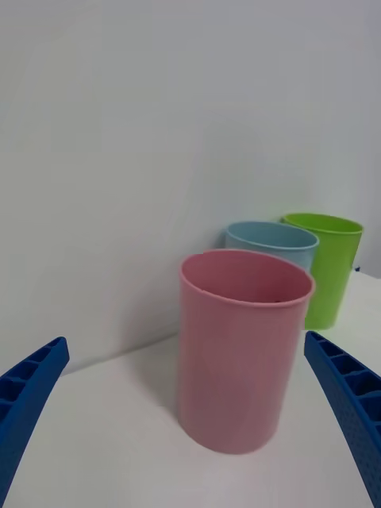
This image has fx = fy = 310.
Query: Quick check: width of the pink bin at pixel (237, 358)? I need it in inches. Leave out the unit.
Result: 5.5
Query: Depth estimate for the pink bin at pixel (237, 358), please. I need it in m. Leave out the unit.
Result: 0.338
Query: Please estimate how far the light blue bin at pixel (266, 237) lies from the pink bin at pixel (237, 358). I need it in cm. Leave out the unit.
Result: 35.2
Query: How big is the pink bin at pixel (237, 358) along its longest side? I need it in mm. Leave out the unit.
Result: 269
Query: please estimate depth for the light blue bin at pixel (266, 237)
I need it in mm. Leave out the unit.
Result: 640
